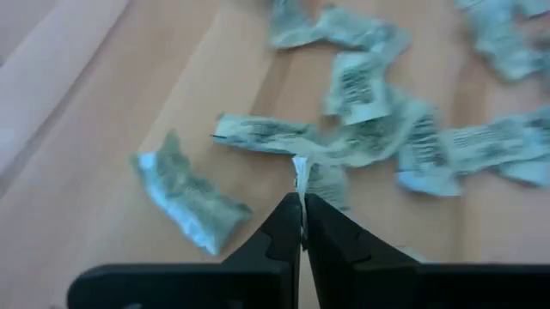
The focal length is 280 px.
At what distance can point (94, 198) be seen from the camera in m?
0.126

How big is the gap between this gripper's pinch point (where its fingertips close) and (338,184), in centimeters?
3.2

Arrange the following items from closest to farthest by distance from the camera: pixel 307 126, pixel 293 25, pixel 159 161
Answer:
pixel 159 161
pixel 307 126
pixel 293 25

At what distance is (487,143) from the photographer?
0.147 metres

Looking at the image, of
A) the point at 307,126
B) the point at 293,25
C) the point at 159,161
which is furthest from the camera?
the point at 293,25

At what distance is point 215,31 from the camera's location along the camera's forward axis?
0.539ft

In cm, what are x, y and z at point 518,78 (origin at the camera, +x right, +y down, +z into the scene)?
(15.0, -4.9, 17.2)

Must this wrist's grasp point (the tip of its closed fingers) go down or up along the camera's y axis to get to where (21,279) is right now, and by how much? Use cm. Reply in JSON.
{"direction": "down", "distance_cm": 3.1}

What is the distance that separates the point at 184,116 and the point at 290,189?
0.066m

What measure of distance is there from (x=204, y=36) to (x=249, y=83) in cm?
4.1

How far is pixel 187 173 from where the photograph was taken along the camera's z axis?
125 mm

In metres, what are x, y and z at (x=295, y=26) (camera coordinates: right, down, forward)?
(0.010, -0.078, 0.164)

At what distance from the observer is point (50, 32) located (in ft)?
0.505

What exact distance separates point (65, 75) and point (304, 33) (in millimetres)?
133

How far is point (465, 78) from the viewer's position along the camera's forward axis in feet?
0.557

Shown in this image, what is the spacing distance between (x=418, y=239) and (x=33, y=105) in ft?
0.661

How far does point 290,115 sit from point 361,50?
0.063m

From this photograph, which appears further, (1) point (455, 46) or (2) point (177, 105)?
(1) point (455, 46)

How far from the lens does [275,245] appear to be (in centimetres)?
6.5

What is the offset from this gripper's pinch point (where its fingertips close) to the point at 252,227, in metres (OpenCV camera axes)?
(-0.022, 0.014, 0.018)

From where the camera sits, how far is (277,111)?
150mm

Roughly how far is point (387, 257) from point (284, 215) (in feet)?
0.108

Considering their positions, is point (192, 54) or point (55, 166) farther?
point (192, 54)

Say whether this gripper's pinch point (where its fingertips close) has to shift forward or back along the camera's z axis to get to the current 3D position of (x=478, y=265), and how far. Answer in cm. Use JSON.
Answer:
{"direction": "back", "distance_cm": 7.4}

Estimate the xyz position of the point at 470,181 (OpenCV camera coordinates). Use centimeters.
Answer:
(10.2, 1.3, 14.6)

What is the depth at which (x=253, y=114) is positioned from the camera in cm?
14.8

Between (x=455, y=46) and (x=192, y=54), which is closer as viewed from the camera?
(x=192, y=54)
